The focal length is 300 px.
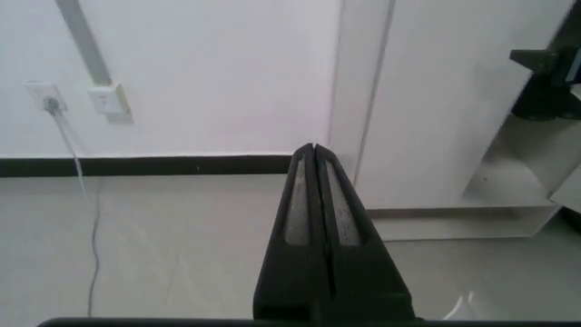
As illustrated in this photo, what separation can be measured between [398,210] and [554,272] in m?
0.318

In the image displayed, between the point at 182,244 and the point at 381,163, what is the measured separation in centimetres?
41.1

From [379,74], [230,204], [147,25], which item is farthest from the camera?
[230,204]

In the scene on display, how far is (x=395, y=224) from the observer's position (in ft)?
1.993

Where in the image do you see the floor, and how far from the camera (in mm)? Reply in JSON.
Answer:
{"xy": [182, 245], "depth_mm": 582}

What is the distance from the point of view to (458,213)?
2.086 feet

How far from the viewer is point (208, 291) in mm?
525

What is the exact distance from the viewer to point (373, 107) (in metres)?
0.380

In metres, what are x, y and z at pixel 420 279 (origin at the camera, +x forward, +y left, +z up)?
(0.550, -0.250, -0.212)

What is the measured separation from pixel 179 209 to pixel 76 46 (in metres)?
0.354

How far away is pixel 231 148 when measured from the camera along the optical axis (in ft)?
2.181

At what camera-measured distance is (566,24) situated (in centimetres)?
33.1

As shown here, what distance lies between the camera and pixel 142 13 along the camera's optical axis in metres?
0.487

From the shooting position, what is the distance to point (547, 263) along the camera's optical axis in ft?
1.911

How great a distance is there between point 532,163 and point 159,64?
74.1cm

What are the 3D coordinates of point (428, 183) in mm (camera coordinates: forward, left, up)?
(487, -232, -28)

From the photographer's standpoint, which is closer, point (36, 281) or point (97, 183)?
point (36, 281)

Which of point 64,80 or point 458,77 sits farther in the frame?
point 64,80
